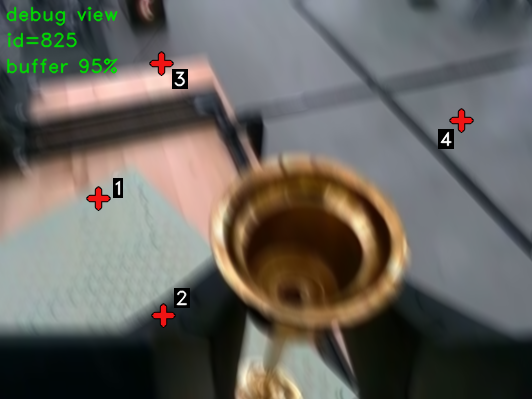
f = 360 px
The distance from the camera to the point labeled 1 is 0.4 m.
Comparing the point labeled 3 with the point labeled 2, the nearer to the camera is the point labeled 2.
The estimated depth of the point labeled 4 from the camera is 2.0 m.
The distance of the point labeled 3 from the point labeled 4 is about 1.8 m.
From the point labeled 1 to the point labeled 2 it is 0.3 m.
